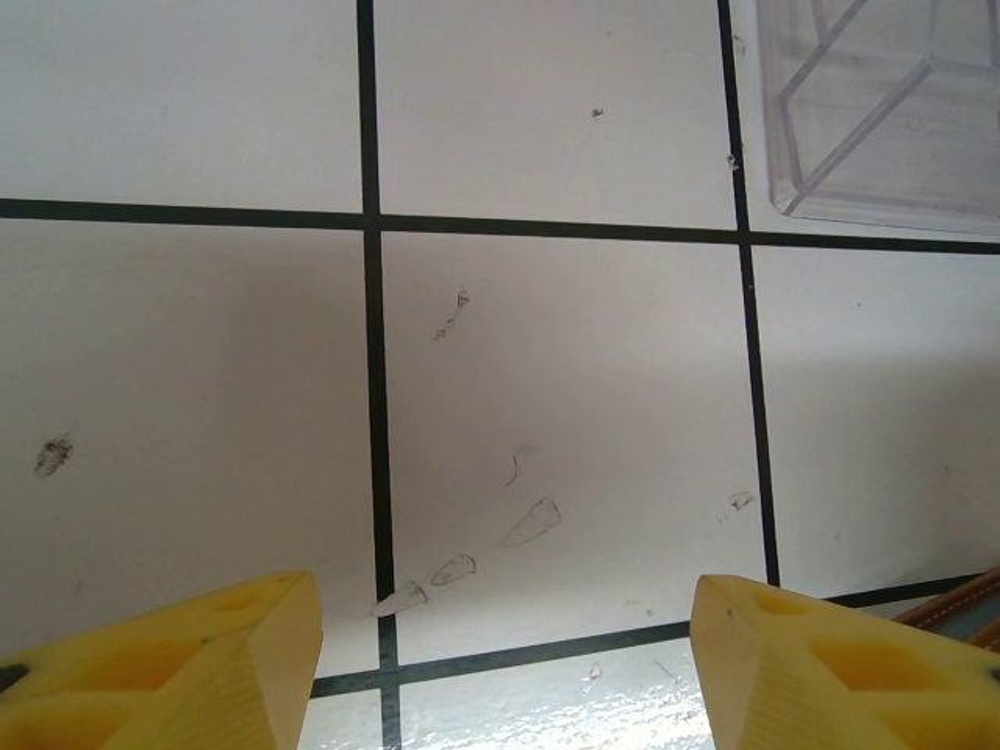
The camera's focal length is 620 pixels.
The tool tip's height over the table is 4.6 cm.
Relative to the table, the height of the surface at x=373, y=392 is 0.0 cm.
